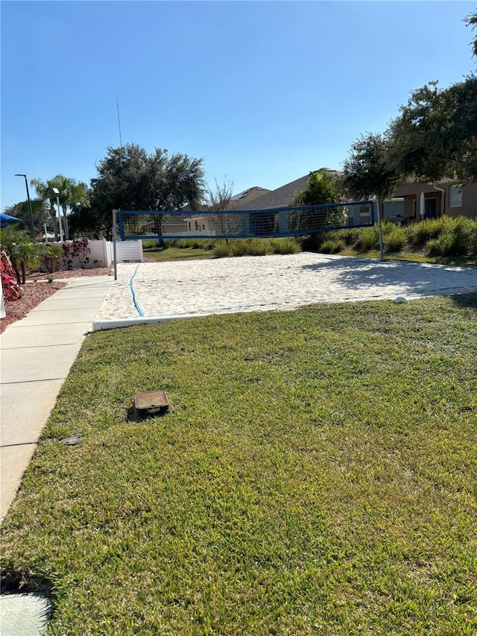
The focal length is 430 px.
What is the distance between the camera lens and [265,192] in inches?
2071

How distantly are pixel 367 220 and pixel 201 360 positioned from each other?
29.0 m

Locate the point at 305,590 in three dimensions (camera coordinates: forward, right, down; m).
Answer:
(1.76, 0.27, 1.10)

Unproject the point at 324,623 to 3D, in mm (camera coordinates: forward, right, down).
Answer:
(1615, 320, 1137)

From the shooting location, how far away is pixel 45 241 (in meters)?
18.7

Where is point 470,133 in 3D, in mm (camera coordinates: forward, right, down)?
(11844, 6333, -5022)

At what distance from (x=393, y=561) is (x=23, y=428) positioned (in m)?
2.72

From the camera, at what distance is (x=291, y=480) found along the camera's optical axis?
8.06 ft

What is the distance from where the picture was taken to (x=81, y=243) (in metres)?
17.4

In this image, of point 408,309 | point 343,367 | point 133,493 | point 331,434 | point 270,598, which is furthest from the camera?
point 408,309

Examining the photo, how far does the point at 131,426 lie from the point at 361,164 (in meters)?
17.2

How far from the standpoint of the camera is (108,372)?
172 inches

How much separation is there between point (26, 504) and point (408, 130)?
46.9 feet

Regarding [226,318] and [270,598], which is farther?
[226,318]

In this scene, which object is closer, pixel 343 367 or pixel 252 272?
pixel 343 367

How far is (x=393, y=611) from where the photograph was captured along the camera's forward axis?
65.1 inches

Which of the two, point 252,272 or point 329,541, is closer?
point 329,541

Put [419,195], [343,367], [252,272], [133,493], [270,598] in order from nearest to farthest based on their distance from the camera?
[270,598] < [133,493] < [343,367] < [252,272] < [419,195]

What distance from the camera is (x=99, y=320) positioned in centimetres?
678

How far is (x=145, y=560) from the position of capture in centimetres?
192

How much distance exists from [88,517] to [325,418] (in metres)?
1.73

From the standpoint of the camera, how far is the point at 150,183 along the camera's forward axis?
3547cm

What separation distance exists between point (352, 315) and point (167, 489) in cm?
431
